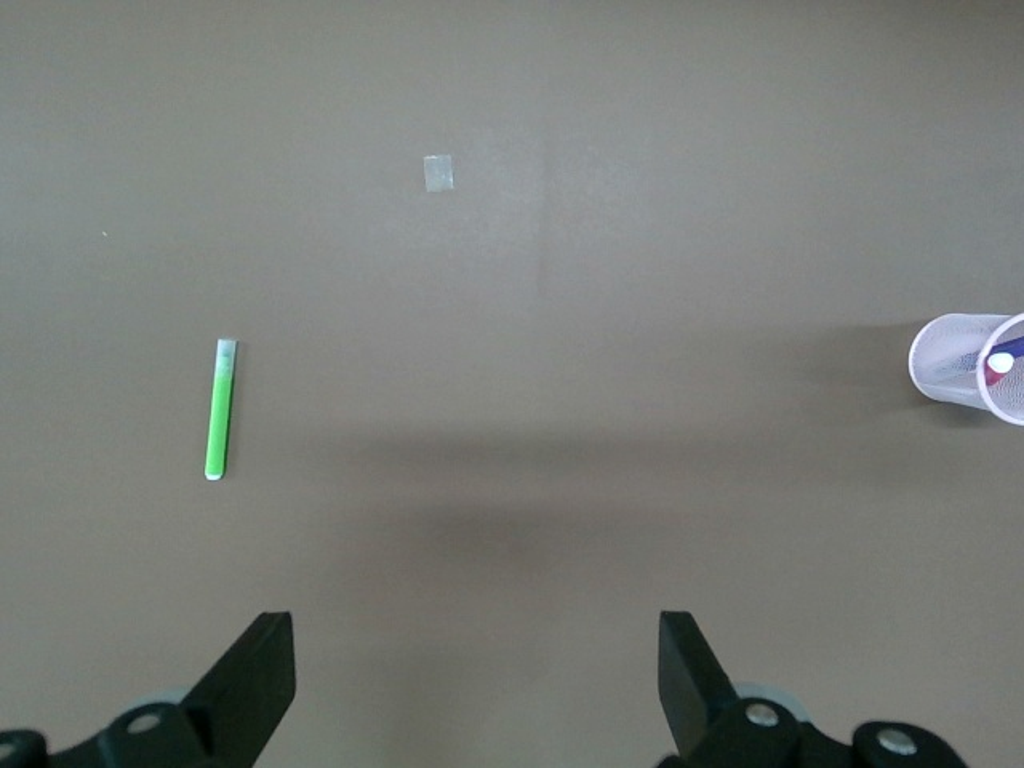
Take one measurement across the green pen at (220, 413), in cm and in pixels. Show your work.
Actual size ≈ 13.5 cm
Endpoints: (214, 481), (227, 339)
Apparent size = √((227 − 214)² + (481 − 339)²) = 143 px
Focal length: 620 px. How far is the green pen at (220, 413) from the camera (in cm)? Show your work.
Depth = focal length × actual size / apparent size = 620 × 13.5 / 143 = 58.5 cm
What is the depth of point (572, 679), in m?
0.613
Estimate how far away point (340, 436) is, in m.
0.578
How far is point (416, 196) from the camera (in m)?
0.545
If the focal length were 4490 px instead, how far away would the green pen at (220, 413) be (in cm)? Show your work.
Depth = focal length × actual size / apparent size = 4490 × 13.5 / 143 = 423.9 cm
